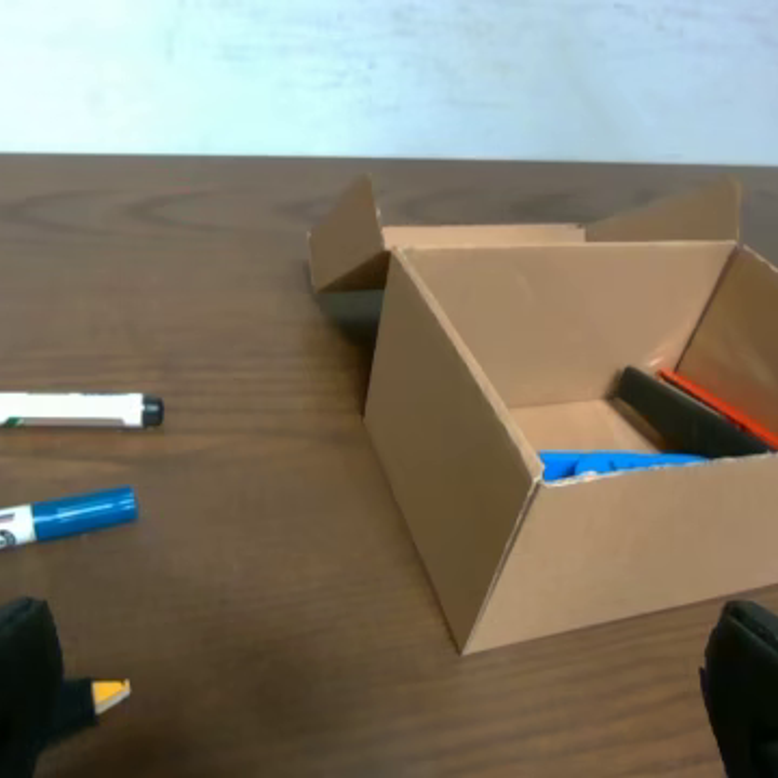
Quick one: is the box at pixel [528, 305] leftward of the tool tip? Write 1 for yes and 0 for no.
0

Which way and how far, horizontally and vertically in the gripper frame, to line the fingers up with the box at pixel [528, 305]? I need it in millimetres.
The gripper should go 73 millimetres right and 41 millimetres down.

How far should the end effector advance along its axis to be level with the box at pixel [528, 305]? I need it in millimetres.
253 millimetres more.

